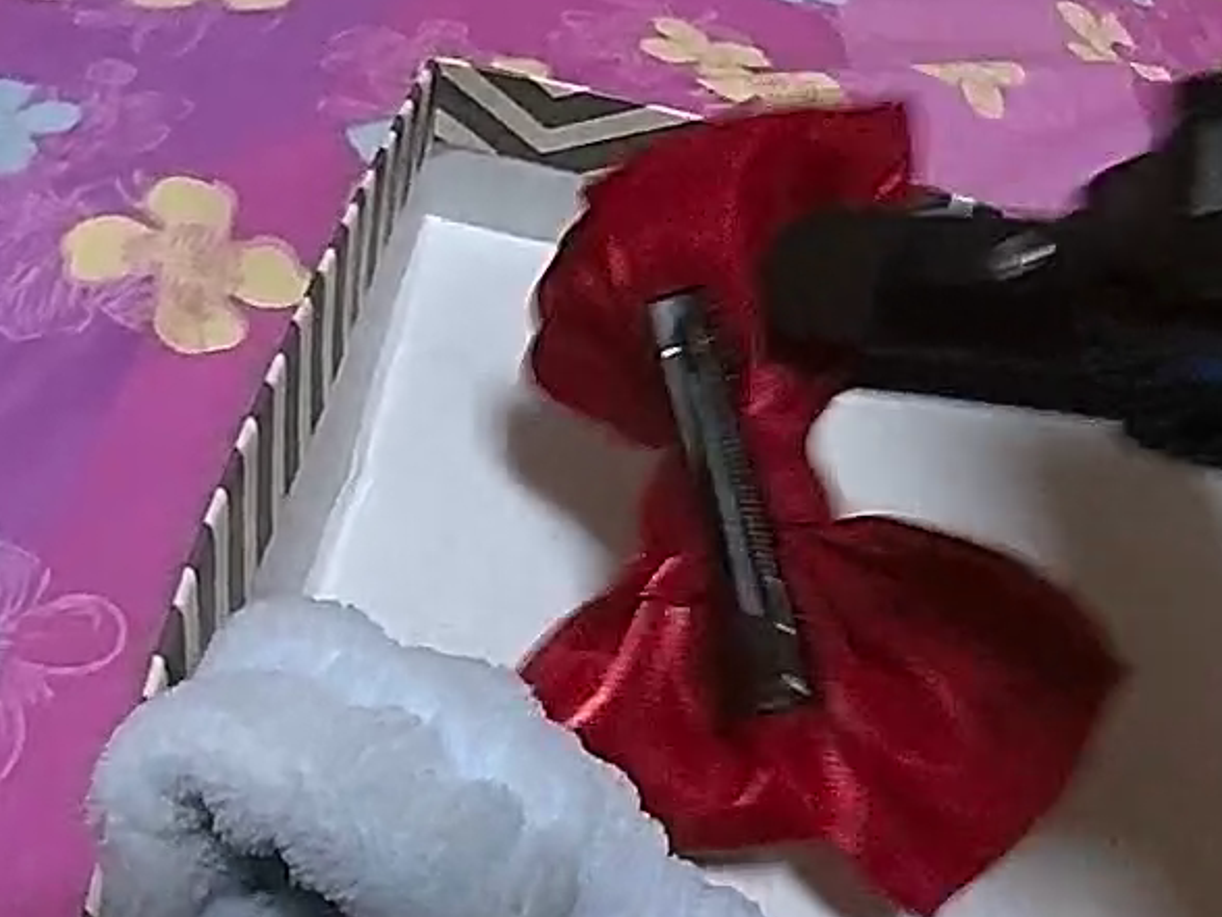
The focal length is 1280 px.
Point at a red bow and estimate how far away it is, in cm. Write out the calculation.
Position in the image: (963, 685)
Edge pixels: (625, 165), (916, 911)
Size in pixels = sqrt((916 - 625)^2 + (911 - 165)^2) = 801 px
True size: about 10.7 cm
Distance from the camera = focal length * true size / size in pixels = 1280 * 10.7 / 801 = 17.1 cm
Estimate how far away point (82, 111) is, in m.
0.26
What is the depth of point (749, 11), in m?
0.35
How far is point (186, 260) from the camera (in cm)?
23.0
